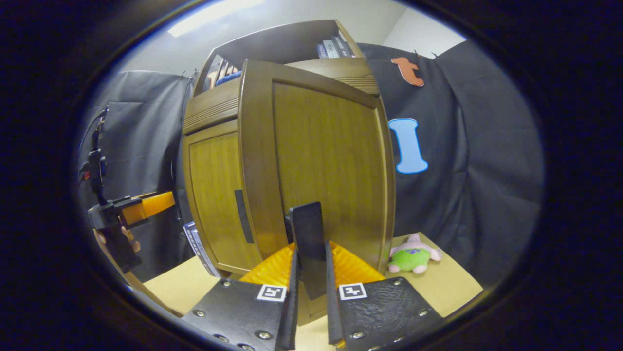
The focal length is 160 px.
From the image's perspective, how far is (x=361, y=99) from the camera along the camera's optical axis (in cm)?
25.8

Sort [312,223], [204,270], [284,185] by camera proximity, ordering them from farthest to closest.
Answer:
1. [204,270]
2. [284,185]
3. [312,223]

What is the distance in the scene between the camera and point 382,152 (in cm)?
30.3

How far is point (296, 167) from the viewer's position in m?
0.18

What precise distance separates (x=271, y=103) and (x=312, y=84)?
0.266 feet

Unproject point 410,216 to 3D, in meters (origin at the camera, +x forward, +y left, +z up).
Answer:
(0.687, -0.520, -0.221)

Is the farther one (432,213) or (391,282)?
(432,213)

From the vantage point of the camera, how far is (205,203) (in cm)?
36.6

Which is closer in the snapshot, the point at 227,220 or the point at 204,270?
the point at 227,220

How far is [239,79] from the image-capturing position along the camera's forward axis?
0.32 metres

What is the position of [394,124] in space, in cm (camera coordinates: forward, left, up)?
(67.7, -42.2, 31.7)

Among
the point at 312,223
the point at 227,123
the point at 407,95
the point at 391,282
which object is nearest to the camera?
the point at 391,282

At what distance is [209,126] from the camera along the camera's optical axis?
0.34 metres

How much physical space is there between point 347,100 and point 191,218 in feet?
3.16

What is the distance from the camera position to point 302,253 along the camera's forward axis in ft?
0.41

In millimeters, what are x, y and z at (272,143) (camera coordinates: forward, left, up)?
(160, 43, 44)

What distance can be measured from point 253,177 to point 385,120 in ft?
0.99

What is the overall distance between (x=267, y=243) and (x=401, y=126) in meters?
0.82

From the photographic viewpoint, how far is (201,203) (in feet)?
1.21

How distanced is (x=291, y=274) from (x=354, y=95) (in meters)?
0.31

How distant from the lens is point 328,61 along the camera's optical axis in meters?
0.30

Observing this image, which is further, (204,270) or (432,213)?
(432,213)

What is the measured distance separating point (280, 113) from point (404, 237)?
0.85 m
